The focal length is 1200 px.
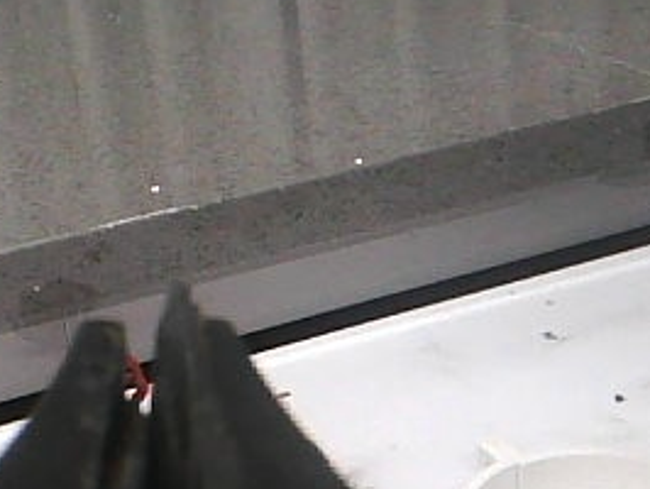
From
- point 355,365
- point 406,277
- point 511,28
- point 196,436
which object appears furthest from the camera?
point 511,28

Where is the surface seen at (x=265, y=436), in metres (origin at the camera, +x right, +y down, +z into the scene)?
(-0.005, 0.015, 0.094)

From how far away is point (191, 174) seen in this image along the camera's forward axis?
2.153 ft

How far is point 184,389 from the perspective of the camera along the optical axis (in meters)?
0.106

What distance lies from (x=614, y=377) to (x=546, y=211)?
0.419 feet

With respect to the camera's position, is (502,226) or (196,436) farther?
(502,226)

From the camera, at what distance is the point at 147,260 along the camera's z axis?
620 mm

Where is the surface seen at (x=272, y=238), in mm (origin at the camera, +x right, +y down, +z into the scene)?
(-28, -3, 645)

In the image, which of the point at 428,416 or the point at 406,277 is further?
the point at 406,277

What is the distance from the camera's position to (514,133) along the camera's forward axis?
2.234 ft

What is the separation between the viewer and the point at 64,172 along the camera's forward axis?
0.675 m

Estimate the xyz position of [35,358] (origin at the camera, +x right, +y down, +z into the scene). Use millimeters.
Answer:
(-151, 60, 621)

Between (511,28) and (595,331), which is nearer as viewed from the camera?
(595,331)

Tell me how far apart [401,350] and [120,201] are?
0.561ft

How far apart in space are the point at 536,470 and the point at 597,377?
10.3 cm

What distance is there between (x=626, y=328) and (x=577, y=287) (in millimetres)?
51

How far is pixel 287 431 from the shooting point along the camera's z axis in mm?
97

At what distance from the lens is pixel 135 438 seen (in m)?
0.107

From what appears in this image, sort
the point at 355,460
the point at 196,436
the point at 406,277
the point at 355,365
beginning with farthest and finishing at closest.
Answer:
the point at 406,277, the point at 355,365, the point at 355,460, the point at 196,436

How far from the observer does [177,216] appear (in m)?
0.615

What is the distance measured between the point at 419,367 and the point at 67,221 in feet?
0.651

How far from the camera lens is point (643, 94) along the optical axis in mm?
717

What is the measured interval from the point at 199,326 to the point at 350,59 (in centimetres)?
71.9
